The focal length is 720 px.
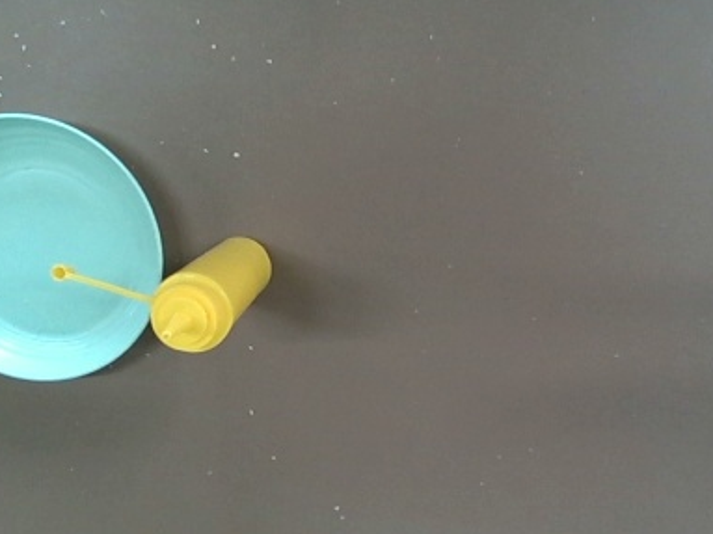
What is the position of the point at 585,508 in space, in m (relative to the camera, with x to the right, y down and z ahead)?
(0.188, 0.199, 0.572)

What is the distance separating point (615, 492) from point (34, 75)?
0.549m

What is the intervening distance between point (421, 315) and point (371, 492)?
0.510ft

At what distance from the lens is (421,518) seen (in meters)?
0.584

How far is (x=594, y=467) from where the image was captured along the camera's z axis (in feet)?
1.851

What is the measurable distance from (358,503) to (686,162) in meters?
0.368

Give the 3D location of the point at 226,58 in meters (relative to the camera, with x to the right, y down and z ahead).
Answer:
(-0.092, -0.148, 0.527)

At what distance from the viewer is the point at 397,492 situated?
0.582 meters

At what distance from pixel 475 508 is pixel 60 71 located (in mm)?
463

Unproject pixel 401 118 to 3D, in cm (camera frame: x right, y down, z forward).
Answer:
(3.3, -10.7, 52.5)

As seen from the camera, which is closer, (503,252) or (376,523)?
(503,252)

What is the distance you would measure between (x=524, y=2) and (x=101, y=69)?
30.5 centimetres

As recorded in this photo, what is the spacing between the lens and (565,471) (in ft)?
1.861

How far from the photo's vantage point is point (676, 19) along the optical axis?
1.634ft

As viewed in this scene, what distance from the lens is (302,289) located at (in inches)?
21.86

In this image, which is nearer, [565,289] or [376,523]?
[565,289]

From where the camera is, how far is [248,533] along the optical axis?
0.598 m

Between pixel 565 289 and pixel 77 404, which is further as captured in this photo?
pixel 77 404

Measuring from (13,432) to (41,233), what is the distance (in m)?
0.171

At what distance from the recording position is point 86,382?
0.583m

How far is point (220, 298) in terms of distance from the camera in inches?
16.46
